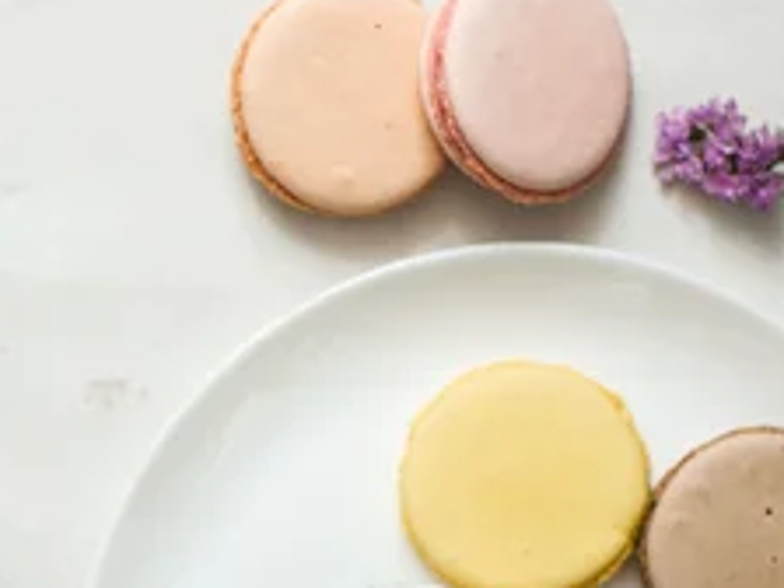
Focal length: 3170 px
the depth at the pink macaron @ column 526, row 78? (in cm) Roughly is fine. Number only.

58

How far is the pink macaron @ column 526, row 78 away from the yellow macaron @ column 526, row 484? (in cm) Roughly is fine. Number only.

8

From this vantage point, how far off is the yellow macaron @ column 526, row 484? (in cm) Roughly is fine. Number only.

58

